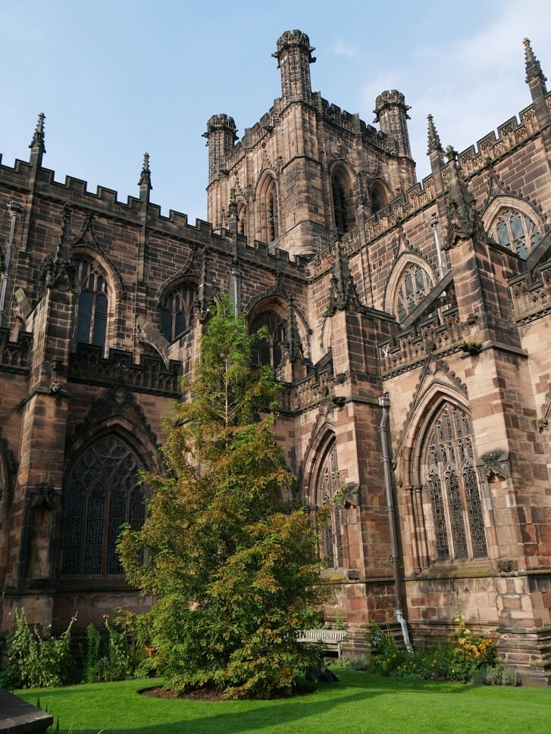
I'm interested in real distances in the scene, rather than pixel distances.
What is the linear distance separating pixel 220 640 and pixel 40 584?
183 inches

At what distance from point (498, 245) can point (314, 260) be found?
1403cm

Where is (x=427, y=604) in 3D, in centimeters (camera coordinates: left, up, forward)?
(-340, -532, 1422)

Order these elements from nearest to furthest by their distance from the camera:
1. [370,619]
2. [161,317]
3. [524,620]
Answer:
[524,620]
[370,619]
[161,317]

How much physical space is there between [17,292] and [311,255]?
14513mm

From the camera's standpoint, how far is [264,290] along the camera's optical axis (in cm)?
2644

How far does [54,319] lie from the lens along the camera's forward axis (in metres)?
15.1

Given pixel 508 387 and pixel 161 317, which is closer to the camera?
pixel 508 387

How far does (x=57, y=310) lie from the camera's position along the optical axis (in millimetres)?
15266

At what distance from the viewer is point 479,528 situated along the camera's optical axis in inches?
544

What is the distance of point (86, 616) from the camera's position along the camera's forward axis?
14352mm

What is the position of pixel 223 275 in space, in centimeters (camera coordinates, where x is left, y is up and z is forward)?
(207, 368, 2541)

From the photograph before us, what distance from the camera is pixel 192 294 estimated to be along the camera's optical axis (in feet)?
80.4

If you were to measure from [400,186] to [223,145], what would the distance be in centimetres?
1184

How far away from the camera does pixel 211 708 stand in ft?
29.2

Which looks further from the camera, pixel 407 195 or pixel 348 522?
pixel 407 195

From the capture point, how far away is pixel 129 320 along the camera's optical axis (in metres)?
22.0

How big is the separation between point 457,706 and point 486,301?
26.9 ft

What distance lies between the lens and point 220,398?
1371 cm

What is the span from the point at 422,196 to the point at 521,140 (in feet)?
13.6

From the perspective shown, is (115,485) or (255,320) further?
(255,320)

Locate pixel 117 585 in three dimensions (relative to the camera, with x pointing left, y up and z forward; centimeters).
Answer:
(373, -514, 1494)

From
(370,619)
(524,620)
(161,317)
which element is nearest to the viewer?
(524,620)
